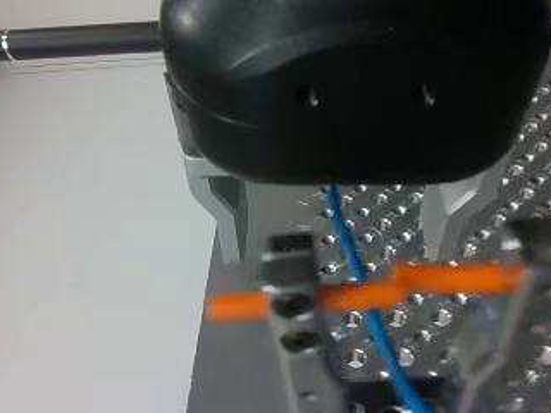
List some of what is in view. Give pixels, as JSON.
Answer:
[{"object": "orange crossbar", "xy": [367, 291]}]

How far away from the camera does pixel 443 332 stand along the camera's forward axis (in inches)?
9.05

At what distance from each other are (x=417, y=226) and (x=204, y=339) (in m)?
0.126

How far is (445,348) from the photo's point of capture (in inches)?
8.87

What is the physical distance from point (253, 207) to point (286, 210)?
19 mm

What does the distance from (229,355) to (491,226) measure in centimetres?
15.1

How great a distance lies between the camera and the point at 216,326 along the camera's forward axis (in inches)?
9.65

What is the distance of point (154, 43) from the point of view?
0.537 metres

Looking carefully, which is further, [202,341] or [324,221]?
[324,221]

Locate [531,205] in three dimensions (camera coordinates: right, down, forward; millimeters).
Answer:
(138, 0, 279)

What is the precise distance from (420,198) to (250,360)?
133mm

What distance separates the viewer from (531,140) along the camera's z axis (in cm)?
31.8

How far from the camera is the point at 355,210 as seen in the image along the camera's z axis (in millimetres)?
290

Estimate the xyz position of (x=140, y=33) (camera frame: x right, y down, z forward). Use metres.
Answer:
(-0.135, -0.173, 0.537)

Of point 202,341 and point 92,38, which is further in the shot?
point 92,38

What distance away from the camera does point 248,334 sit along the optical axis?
9.45 inches

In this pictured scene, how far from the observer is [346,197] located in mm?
298

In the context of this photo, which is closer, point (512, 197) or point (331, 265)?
point (331, 265)
